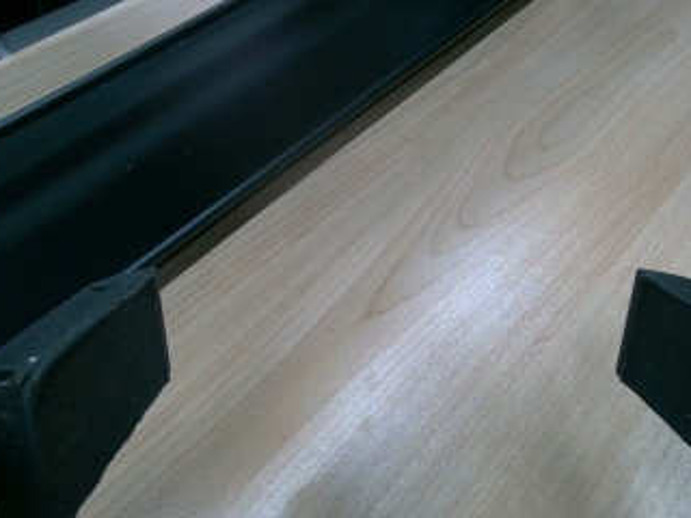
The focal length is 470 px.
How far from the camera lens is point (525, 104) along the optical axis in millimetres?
223

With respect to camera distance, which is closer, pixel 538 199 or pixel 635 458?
pixel 635 458

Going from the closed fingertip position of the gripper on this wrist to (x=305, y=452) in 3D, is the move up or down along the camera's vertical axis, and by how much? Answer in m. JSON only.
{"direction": "down", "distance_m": 0.050}

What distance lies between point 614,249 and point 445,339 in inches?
2.77

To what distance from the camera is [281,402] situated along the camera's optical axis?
150 mm

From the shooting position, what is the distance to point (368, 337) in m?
0.160

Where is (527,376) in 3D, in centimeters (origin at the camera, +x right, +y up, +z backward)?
(5.6, -3.6, -14.3)

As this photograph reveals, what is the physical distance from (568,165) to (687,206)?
4.5 centimetres

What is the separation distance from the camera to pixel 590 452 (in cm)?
12.9

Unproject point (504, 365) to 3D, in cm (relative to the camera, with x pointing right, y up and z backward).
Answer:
(4.9, -3.3, -14.6)

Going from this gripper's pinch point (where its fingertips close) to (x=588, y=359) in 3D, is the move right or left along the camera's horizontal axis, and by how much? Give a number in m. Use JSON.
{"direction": "right", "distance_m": 0.066}

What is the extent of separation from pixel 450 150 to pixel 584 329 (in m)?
0.098

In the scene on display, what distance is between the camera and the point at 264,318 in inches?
6.73

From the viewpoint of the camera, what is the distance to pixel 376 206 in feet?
0.642

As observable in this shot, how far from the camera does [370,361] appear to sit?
0.154 meters

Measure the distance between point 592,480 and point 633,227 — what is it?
0.093 metres

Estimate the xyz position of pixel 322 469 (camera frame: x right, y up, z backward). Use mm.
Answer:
(-7, -61, -136)

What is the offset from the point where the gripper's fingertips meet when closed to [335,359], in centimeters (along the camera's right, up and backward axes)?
(-1.2, -2.6, -4.3)

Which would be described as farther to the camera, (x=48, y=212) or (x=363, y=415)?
(x=48, y=212)

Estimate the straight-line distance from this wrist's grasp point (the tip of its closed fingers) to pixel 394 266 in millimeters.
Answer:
62

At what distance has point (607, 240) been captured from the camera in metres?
0.168

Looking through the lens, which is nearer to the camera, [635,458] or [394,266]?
[635,458]

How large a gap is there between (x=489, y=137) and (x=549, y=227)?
5.8 centimetres

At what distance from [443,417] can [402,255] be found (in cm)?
6.2

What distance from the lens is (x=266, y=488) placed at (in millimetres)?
135
